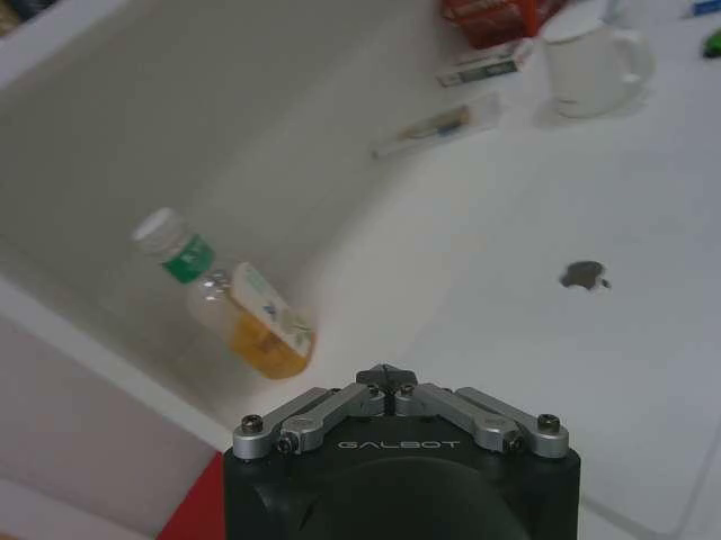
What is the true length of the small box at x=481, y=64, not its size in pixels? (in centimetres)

15.6 centimetres or so.

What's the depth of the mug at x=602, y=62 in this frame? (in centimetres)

Looks like 45.9 centimetres.

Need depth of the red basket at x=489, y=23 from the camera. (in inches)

It's roughly 28.9 inches from the lens.

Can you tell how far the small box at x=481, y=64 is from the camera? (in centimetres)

Looks like 70.3 centimetres.

